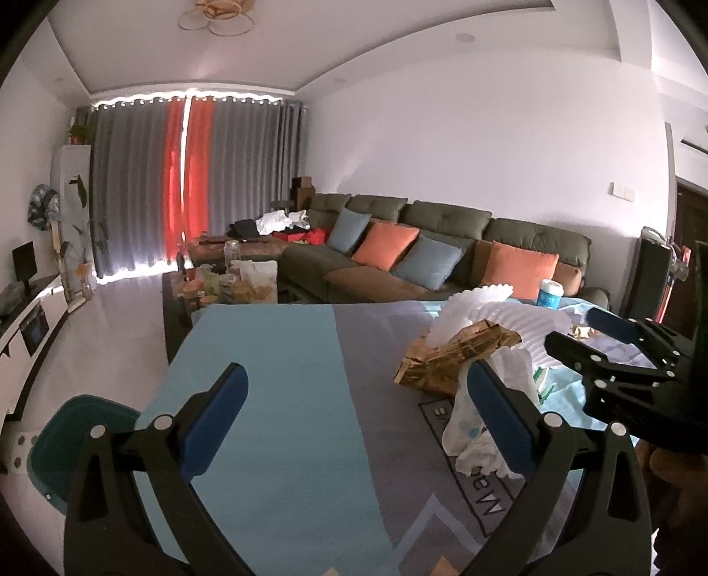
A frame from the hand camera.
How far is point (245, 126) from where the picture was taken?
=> 300 cm
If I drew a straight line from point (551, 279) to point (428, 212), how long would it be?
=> 107 cm
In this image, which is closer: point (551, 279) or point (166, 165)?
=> point (551, 279)
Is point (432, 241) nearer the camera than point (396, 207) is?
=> yes
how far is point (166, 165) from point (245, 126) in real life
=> 119 cm
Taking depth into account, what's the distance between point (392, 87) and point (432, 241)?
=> 182 cm
